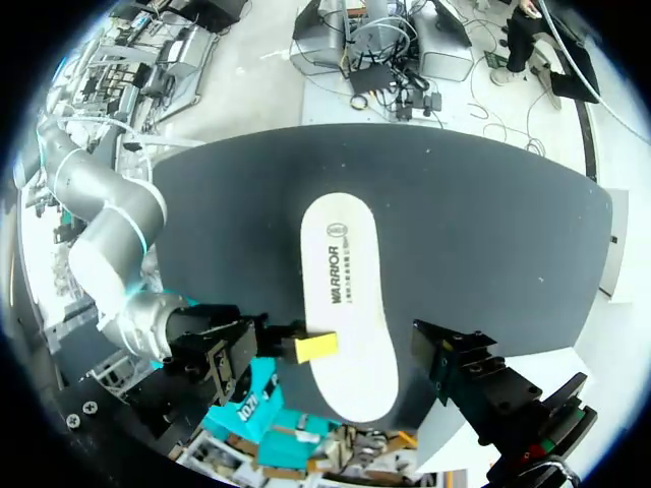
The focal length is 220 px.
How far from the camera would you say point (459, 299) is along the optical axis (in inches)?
11.68

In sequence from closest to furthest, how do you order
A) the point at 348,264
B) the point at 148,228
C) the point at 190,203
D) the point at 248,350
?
the point at 248,350 < the point at 348,264 < the point at 148,228 < the point at 190,203

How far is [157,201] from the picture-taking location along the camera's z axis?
22.0cm

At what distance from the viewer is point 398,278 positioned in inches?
12.46

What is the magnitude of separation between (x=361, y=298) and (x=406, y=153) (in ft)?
0.70

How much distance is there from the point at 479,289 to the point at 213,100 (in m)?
1.76

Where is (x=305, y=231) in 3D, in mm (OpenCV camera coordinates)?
(-23, -17, 187)

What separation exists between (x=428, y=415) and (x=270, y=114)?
4.785ft

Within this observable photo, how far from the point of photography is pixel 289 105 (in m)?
0.97

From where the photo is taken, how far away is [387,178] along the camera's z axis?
0.935ft

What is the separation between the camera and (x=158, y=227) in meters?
0.23

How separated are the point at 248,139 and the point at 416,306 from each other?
0.40 metres

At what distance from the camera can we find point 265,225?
355 millimetres

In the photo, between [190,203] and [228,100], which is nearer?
[190,203]

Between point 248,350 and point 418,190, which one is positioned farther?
point 418,190

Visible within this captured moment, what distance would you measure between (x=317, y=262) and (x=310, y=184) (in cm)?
17.2

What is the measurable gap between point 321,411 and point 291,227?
0.48 metres

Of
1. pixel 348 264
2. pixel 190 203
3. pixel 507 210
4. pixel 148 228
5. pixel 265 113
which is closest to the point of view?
pixel 348 264

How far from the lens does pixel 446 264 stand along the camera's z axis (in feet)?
0.95

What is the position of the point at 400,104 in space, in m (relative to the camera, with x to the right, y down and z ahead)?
(0.296, -0.637, 0.746)

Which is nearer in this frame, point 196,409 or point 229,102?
point 196,409

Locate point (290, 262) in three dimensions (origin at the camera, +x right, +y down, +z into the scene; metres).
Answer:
(-0.071, 0.021, 0.359)

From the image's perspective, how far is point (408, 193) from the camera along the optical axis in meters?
0.28
